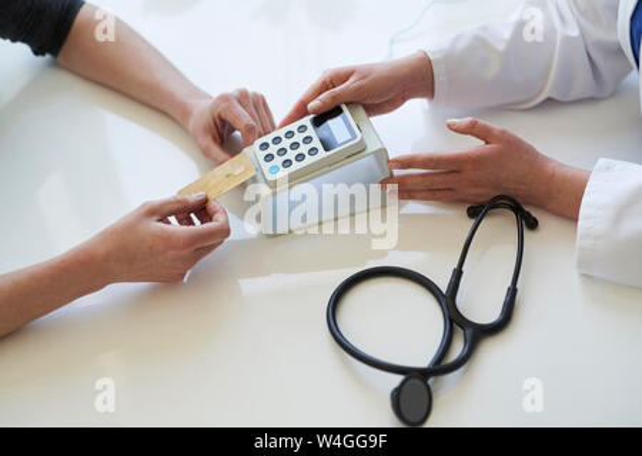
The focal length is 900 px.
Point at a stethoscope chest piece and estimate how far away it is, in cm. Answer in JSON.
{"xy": [413, 399], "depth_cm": 74.3}
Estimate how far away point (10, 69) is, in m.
1.066
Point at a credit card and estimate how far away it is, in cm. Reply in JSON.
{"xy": [223, 177], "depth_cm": 87.4}
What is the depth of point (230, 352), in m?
0.798
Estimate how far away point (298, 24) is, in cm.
110.4
